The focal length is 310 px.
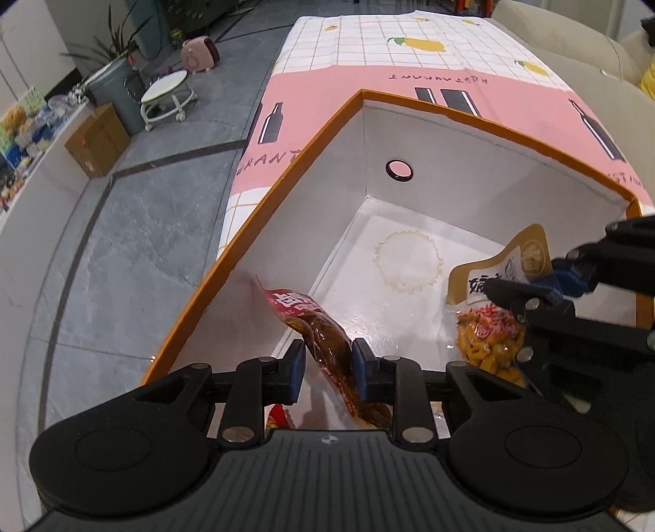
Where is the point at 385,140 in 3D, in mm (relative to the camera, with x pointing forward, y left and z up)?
(212, -43, 101)

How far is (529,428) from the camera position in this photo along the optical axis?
2.09 inches

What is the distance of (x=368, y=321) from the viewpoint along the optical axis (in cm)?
22.4

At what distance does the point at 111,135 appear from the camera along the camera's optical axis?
104.7cm

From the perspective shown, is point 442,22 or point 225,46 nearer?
point 442,22

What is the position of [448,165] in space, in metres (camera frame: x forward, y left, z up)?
(0.205, -0.089, 0.081)

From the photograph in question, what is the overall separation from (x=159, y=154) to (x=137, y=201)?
257 mm

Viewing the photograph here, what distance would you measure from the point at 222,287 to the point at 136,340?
0.732m

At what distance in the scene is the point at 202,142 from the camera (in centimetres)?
104.1

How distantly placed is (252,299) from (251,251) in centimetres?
3.0

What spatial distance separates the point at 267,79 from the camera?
4.080 ft

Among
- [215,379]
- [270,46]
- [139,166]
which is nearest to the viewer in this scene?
[215,379]

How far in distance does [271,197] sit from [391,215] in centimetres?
15.0

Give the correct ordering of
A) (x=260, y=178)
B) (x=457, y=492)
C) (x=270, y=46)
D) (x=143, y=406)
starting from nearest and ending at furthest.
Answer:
(x=457, y=492)
(x=143, y=406)
(x=260, y=178)
(x=270, y=46)

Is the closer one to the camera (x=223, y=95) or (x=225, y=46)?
(x=223, y=95)

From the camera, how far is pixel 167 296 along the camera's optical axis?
2.378ft

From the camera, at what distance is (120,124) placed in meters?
1.077

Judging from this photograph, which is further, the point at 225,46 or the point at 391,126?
the point at 225,46

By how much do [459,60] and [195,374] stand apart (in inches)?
24.16

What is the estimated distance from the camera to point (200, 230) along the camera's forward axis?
81.6 cm

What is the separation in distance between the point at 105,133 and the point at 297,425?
1.485 metres

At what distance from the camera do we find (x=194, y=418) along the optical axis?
6.9 centimetres

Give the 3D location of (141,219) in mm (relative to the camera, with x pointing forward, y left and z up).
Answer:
(885, 636, 186)
